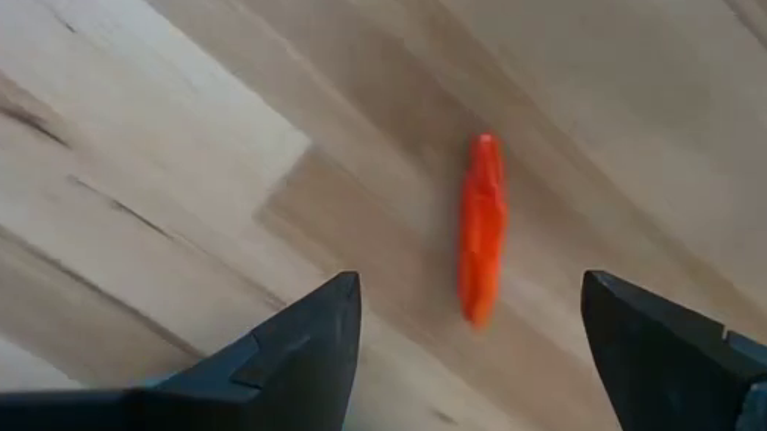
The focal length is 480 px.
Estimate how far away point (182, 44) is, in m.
0.13
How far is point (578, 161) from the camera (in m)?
0.14
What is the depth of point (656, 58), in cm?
12.6
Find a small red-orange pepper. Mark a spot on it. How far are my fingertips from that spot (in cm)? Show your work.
Where the fingertips would meet: at (483, 292), depth: about 10.9 cm
Small red-orange pepper: at (479, 228), depth: about 13.7 cm
Forward = object depth - fingertip depth = 13.7 - 10.9 = 2.8 cm
Right of the fingertips: about 0.2 cm
Down from the fingertips: about -1.3 cm
Distance = sqrt(forward^2 + right^2 + down^2) = sqrt(2.8^2 + 0.2^2 + (-1.3)^2) = 3.1 cm
